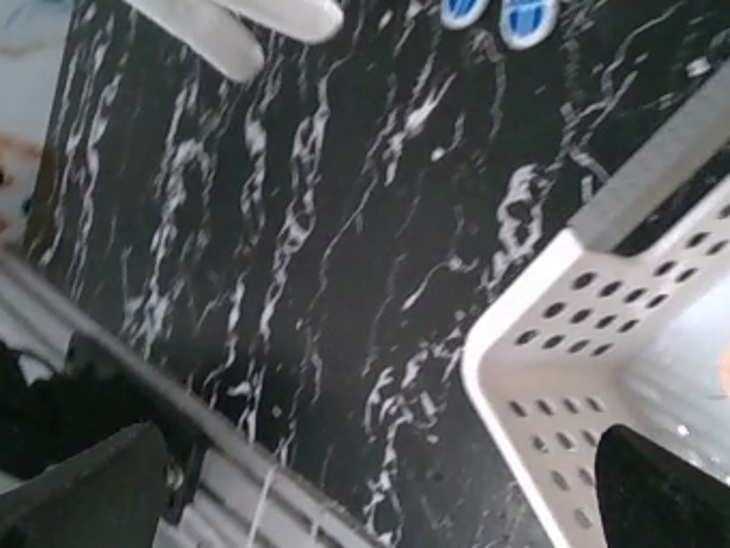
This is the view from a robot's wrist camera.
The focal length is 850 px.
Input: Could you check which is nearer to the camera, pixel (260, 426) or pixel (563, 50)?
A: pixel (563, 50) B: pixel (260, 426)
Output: A
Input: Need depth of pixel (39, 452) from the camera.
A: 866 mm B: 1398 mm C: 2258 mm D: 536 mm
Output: D
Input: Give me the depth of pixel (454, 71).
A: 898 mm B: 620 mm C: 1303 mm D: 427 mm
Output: D
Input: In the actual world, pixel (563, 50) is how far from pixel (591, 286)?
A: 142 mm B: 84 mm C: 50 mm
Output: A
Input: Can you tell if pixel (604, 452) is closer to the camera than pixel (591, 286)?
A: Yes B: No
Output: A
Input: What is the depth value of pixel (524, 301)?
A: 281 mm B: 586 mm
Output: A
